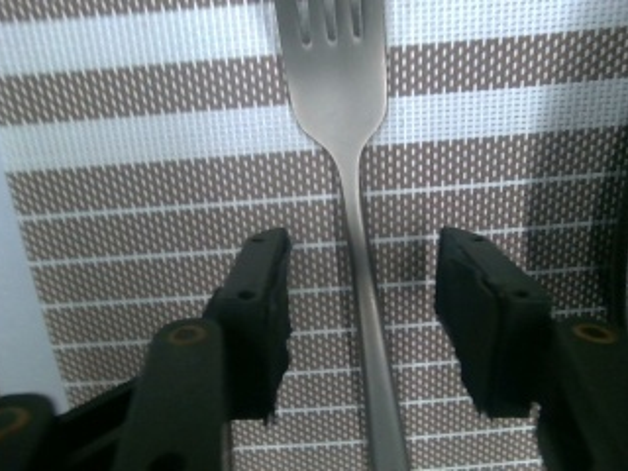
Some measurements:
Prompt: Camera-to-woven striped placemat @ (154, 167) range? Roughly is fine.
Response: ~11 cm

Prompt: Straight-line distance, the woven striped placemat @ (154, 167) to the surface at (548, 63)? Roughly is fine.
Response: ~10 cm

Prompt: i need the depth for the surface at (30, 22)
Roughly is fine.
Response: ~10 cm

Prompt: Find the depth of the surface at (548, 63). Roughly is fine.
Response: ~10 cm

